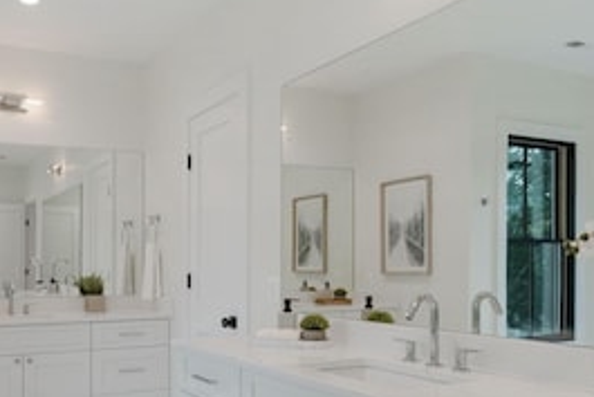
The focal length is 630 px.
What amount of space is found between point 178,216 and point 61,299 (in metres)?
1.05

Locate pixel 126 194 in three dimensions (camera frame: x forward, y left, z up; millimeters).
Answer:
(4390, 1236, 27)

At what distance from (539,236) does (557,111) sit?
0.37 m

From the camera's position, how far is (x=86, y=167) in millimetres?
4315

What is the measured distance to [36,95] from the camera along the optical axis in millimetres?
4173

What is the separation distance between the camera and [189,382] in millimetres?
2504

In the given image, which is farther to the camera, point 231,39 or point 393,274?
point 231,39

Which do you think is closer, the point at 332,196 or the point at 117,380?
the point at 332,196

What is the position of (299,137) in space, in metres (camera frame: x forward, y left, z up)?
(2.91, 0.01, 0.26)

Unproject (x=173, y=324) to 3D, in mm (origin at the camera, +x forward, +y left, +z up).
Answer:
(4079, 842, -849)

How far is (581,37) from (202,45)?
2.32 meters

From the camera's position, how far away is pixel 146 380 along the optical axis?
3.97 metres

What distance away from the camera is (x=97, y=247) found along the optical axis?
14.0ft

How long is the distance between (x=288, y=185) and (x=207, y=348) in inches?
34.6

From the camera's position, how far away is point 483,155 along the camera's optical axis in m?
2.17

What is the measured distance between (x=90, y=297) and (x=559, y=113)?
3.17 metres

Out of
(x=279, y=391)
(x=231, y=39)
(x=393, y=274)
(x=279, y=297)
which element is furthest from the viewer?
(x=231, y=39)

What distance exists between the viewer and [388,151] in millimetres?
2483

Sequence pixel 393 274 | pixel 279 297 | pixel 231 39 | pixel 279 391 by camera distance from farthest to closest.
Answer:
pixel 231 39 → pixel 279 297 → pixel 393 274 → pixel 279 391

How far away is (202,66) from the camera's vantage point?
3793mm

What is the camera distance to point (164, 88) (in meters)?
4.26

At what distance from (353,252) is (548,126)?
88 cm
